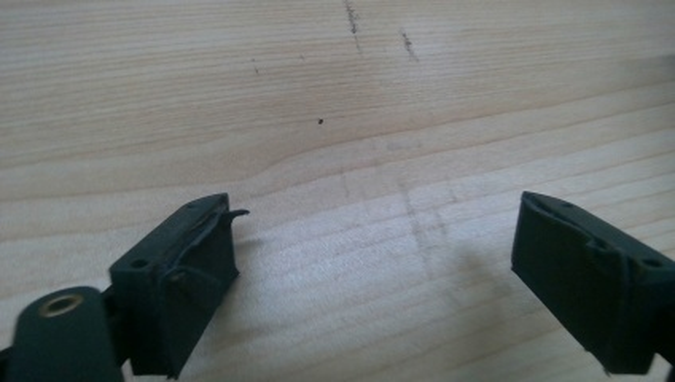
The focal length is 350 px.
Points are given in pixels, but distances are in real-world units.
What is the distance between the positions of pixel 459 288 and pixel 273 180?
7.3 cm

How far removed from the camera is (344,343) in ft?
0.34

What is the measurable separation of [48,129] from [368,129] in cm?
11.8

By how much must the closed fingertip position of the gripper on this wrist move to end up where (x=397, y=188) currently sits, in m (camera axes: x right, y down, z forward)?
(0.012, -0.008, 0.013)

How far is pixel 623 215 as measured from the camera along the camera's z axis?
5.02 inches

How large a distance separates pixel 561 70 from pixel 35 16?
0.23 meters

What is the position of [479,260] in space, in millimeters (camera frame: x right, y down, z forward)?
(49, 24, 118)

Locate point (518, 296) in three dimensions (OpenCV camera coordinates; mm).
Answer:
(59, 35, 112)

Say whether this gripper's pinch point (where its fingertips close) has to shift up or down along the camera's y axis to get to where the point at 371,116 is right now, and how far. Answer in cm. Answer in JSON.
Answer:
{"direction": "up", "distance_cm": 3.7}

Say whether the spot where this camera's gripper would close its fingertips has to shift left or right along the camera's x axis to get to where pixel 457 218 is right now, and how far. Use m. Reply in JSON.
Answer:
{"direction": "right", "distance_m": 0.033}

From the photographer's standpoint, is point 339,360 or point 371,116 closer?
point 339,360

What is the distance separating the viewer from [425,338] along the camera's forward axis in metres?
0.11

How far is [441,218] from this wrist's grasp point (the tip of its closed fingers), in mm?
29

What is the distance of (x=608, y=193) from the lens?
0.428 feet

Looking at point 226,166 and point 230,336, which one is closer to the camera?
point 230,336

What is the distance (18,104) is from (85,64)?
0.090 ft

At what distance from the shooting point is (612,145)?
0.456 ft

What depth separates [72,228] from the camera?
0.11 meters

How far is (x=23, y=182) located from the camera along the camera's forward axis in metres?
0.12

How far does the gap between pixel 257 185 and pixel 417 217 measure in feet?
0.19

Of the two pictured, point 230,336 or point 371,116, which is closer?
point 230,336

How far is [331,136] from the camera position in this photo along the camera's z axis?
0.13 metres

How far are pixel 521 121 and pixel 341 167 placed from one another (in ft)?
0.26

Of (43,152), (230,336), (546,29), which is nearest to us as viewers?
(230,336)

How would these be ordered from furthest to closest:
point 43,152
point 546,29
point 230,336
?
point 546,29 > point 43,152 > point 230,336

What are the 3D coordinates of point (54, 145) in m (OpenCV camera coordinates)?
(-0.102, -0.016, 0.123)

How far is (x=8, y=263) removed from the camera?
4.27 inches
